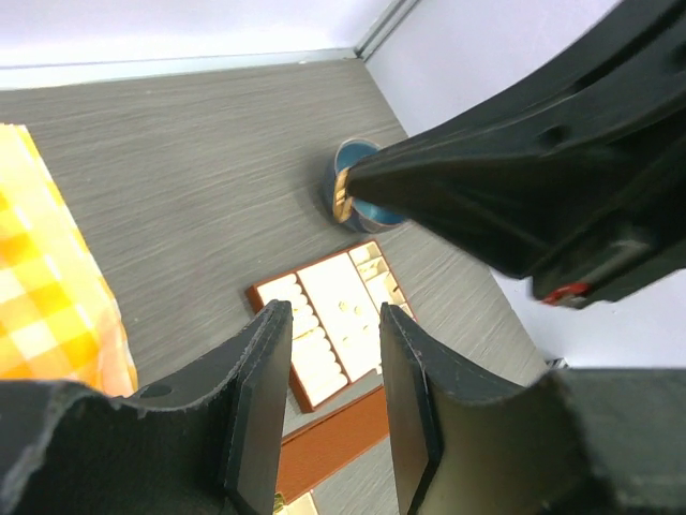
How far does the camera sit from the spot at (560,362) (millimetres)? ~826 millimetres.
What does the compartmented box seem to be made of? It seems to be made of wood.
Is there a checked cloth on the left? Yes, there is
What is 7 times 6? 42
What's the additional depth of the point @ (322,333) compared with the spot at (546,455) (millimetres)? ~461 millimetres.
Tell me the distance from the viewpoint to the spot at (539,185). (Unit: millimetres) ~137 millimetres.
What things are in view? Black grippers, a checked cloth, a blue cup, a compartmented box with pale pieces
